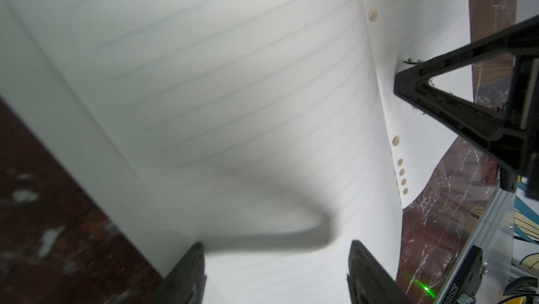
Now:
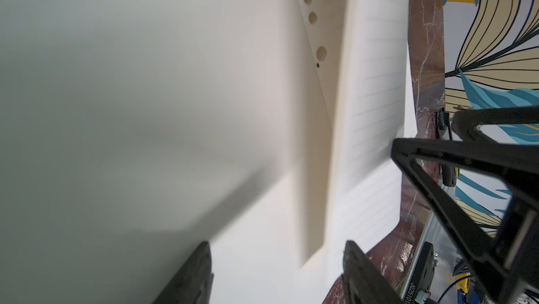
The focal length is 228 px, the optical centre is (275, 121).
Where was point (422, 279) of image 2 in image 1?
[466, 282]
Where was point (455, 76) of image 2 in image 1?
hidden
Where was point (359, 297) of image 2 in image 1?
on the gripper
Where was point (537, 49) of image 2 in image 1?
out of view
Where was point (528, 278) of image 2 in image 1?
moved
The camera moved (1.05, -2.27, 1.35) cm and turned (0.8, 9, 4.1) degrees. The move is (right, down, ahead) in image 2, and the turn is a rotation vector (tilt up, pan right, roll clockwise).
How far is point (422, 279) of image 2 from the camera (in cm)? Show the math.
Match in image 1: (466, 282)
Lens distortion: small, but non-square pixels can throw off triangulation
Depth by eye ≈ 33.1 cm
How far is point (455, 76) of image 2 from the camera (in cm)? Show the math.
Match in image 1: hidden, so can't triangulate
Depth by eye ≈ 42.6 cm
